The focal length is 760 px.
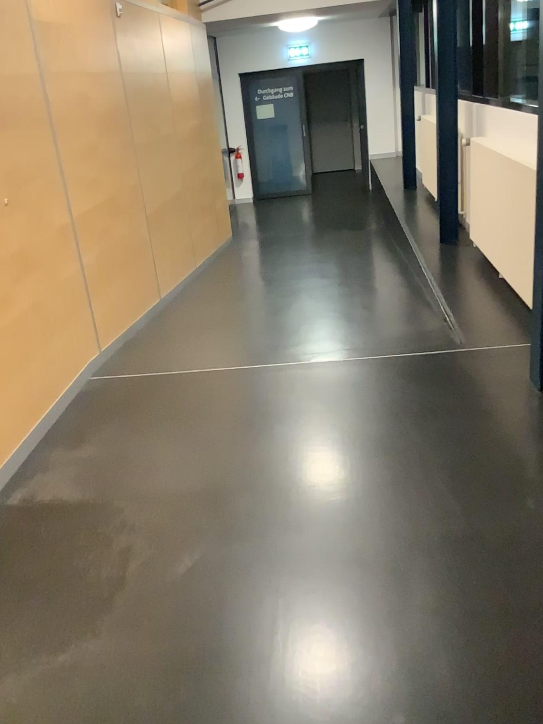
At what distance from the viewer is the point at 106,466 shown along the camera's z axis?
3136 mm

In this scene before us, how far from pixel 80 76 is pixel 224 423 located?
2.43 meters

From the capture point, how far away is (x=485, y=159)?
5.00 meters

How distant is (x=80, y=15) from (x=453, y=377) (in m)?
3.10

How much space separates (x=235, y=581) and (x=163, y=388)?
1752 millimetres

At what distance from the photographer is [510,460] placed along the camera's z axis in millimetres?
2821

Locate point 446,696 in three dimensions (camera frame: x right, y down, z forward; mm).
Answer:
(417, 797, 1789)

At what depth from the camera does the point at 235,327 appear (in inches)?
190

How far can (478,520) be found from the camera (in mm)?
2476

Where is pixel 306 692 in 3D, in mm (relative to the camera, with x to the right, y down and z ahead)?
(87, 815, 1849)

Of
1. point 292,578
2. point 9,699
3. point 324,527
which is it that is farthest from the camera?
point 324,527

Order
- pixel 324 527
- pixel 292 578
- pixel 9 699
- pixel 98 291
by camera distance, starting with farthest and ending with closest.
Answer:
1. pixel 98 291
2. pixel 324 527
3. pixel 292 578
4. pixel 9 699

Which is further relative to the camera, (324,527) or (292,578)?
(324,527)

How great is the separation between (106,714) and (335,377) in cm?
223

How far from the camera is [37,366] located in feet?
11.5

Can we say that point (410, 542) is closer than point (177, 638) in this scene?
No

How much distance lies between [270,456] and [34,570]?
1.02 m

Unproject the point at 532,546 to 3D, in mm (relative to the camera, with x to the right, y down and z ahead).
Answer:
(800, 564, 2316)

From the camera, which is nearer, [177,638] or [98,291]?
[177,638]

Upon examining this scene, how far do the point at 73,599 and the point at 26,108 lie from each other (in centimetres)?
240

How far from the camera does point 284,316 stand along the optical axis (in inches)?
195

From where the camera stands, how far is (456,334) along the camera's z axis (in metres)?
4.26

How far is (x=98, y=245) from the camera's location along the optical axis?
4.56 meters
